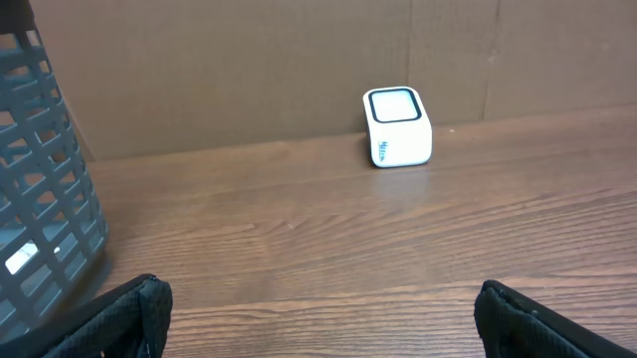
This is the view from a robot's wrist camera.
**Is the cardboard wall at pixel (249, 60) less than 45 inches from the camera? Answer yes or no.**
Yes.

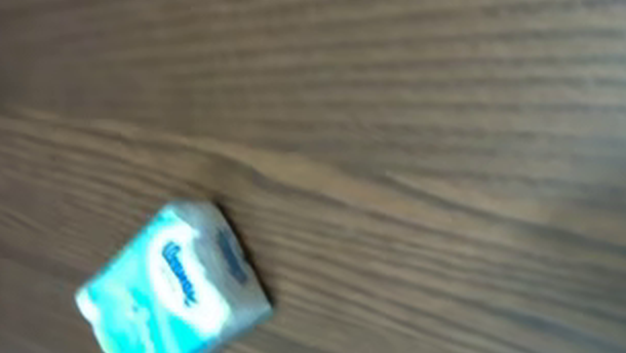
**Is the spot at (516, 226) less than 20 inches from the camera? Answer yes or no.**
Yes.

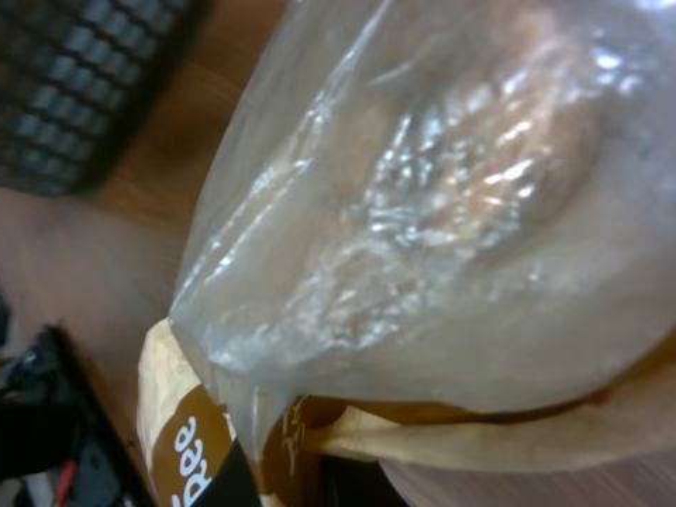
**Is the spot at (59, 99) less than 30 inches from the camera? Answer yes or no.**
Yes.

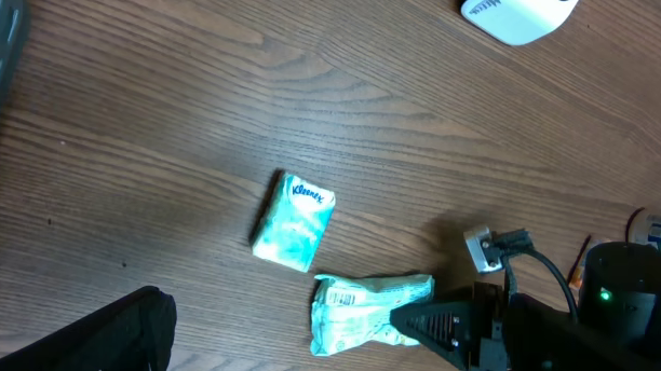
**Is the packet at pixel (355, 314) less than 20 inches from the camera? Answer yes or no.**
Yes.

